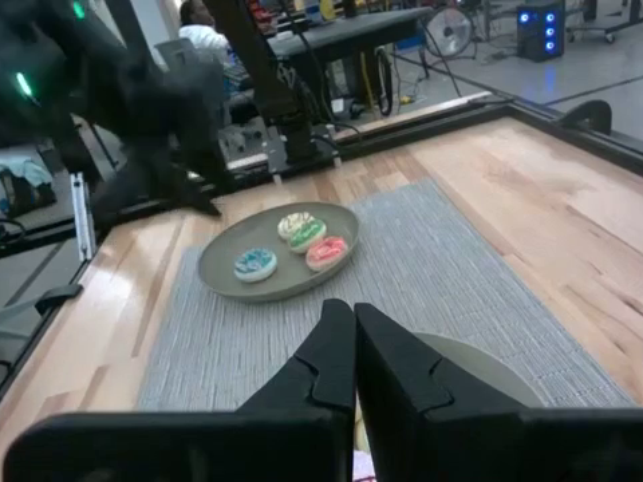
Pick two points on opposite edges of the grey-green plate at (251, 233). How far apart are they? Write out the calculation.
Actual size ≈ 19.1 cm
Edges: (202, 281), (358, 224)
Apparent size = √((358 − 202)² + (281 − 224)²) = 166 px
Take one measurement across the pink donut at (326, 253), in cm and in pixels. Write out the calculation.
Actual size ≈ 4.9 cm
Edges: (308, 265), (345, 241)
Apparent size = √((345 − 308)² + (265 − 241)²) = 44 px
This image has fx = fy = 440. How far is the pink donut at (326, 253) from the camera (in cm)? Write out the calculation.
Distance = focal length × actual size / apparent size = 440 × 4.9 / 44 = 49.0 cm
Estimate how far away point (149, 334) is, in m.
0.462
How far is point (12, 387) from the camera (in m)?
0.441
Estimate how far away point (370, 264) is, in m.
0.470
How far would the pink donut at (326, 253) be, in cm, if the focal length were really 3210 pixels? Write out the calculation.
Distance = focal length × actual size / apparent size = 3210 × 4.9 / 44 = 357.5 cm
